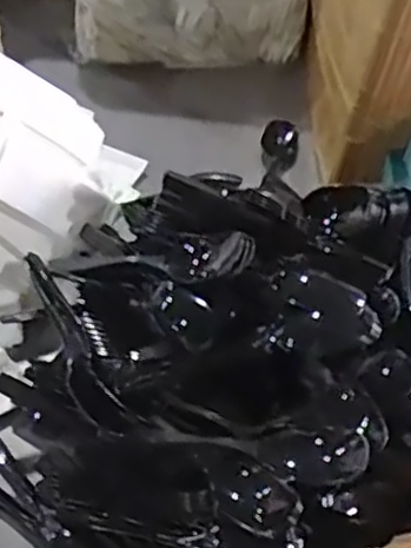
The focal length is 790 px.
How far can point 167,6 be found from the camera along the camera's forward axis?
0.804m

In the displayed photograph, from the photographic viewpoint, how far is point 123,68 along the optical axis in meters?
0.844

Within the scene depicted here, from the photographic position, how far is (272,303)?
0.488 m

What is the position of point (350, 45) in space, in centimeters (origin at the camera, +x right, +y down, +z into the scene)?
(11.3, -17.8, 67.2)

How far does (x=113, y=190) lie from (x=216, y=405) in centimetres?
28.3

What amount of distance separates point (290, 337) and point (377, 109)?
263 millimetres

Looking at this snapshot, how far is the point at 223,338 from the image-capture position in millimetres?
486

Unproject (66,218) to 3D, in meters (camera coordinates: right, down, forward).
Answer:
(-0.103, -0.040, 0.585)

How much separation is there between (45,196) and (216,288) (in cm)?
15.8

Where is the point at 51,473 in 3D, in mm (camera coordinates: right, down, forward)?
(-106, 137, 526)

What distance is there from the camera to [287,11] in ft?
2.715

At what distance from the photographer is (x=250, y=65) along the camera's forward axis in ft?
2.889

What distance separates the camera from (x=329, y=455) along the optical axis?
0.415 meters

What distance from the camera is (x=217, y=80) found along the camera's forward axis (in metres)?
0.864

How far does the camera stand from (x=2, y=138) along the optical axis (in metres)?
0.551
